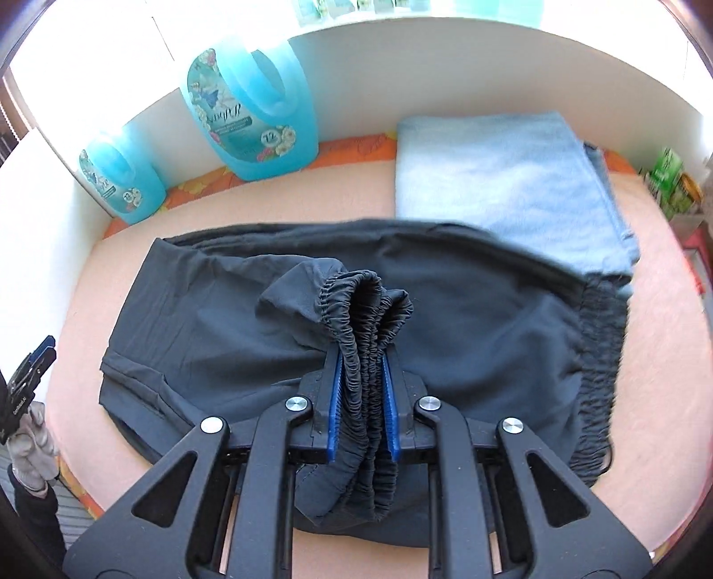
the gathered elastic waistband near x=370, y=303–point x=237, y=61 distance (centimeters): 32.1
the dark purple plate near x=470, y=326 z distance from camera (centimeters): Not visible
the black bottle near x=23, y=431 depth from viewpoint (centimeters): Can't see any black bottle
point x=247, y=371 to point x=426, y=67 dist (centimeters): 38.9
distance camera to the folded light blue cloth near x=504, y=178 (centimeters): 23.4
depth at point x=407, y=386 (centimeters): 8.4
